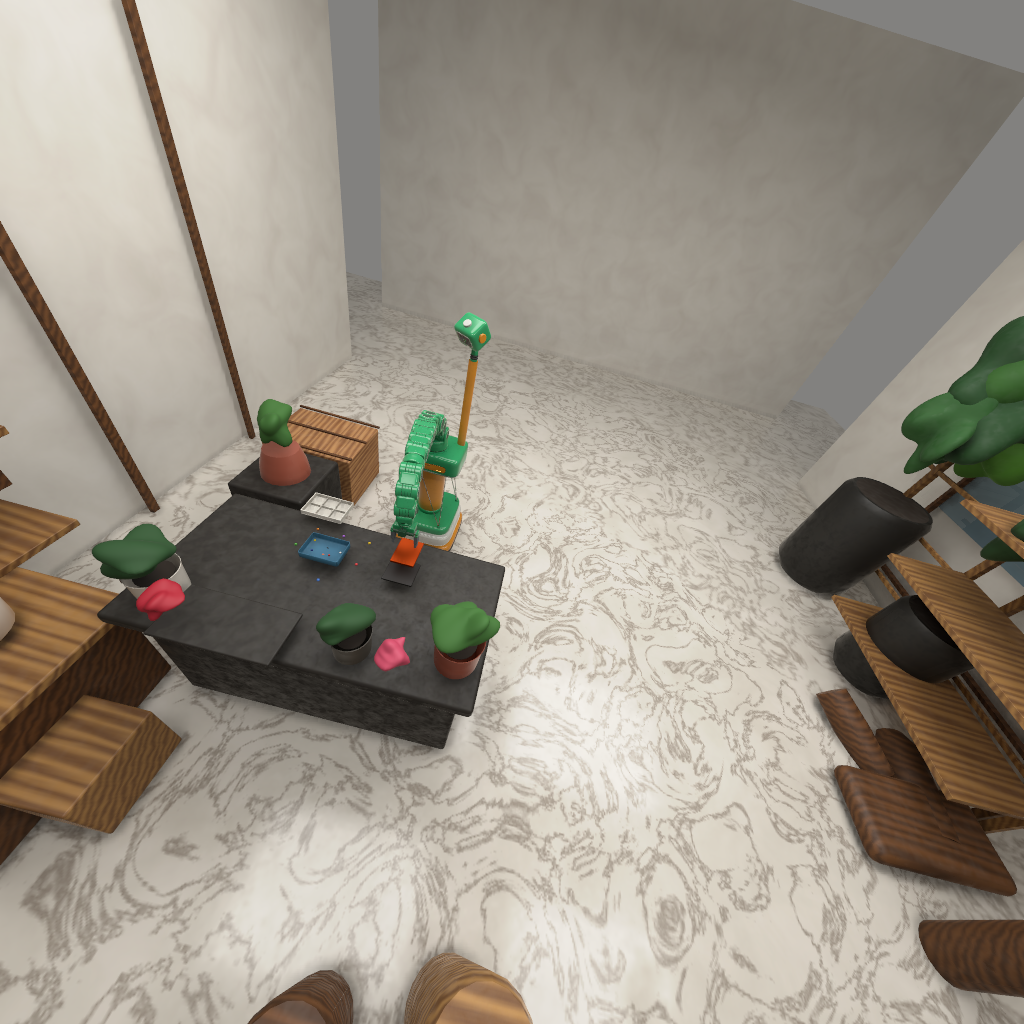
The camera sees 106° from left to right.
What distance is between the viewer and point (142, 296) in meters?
2.24

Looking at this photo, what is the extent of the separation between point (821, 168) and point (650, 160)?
2.01 meters

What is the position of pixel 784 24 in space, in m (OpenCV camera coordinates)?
(2.828, -5.059, 3.951)

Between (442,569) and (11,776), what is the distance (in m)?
1.63

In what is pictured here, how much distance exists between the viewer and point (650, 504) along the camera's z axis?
3.94 meters

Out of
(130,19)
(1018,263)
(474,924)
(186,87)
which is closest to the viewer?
(474,924)

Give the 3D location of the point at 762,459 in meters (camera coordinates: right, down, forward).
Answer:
(3.484, -0.730, 5.295)

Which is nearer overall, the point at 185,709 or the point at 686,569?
the point at 185,709

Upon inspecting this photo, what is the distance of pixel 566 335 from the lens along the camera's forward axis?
6.24 meters

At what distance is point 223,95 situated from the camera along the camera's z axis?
93.83 inches

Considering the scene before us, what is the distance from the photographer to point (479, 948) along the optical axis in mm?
1503

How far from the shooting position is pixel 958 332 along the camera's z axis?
3522mm

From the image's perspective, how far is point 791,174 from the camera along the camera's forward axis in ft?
15.24

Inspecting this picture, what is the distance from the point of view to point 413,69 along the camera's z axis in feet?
15.03

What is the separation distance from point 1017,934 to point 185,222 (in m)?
5.46

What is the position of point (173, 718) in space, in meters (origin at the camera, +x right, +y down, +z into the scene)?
(-1.616, 0.986, 1.818)

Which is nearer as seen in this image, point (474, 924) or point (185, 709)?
point (474, 924)

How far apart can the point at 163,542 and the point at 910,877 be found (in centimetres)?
385.8

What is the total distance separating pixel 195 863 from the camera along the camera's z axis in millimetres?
1504

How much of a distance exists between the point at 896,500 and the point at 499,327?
217.10 inches

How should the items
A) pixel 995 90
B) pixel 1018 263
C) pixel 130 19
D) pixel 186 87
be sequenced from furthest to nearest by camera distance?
pixel 995 90, pixel 1018 263, pixel 186 87, pixel 130 19

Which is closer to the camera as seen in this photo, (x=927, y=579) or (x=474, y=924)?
(x=474, y=924)

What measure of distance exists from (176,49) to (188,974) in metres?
4.24
